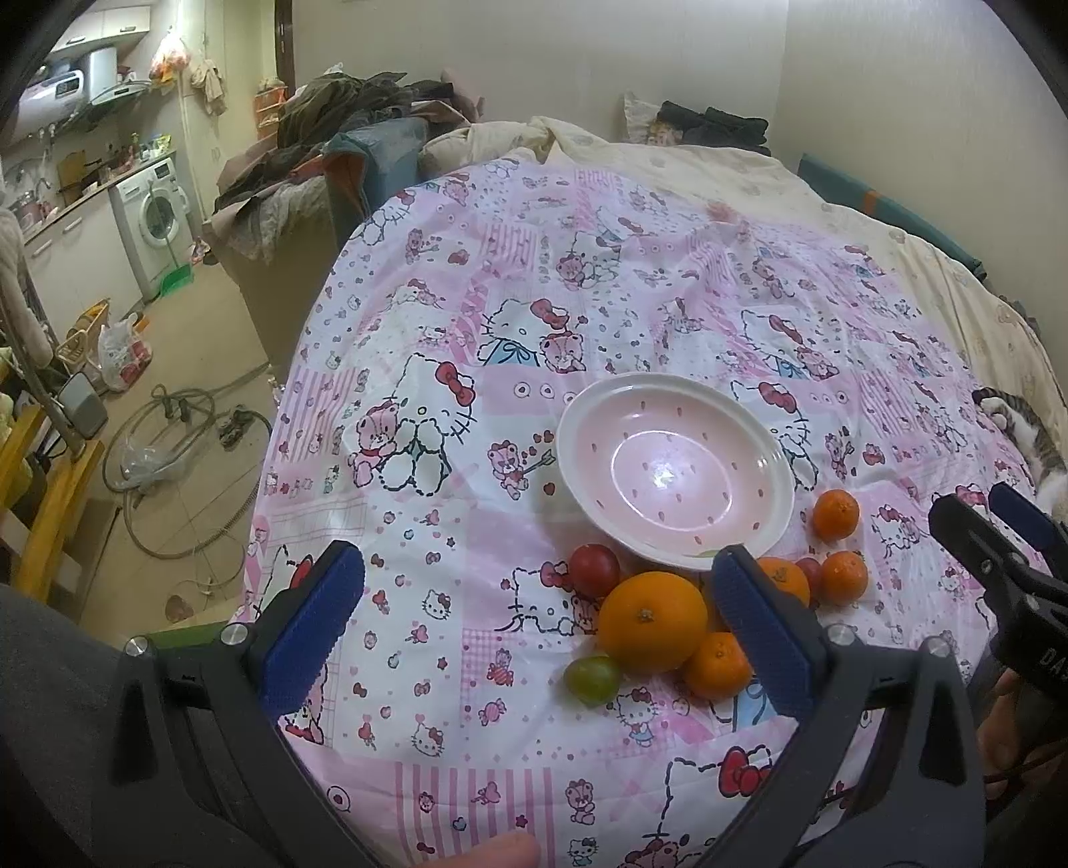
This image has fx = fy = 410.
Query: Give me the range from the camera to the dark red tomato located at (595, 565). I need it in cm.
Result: It's roughly 24.3 centimeters from the lens.
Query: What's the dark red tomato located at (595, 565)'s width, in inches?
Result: Close to 1.3 inches.
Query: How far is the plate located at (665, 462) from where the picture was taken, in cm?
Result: Estimated at 33.1 centimeters.
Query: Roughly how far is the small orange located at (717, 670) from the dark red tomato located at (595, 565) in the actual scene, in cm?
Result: Roughly 10.1 centimeters.
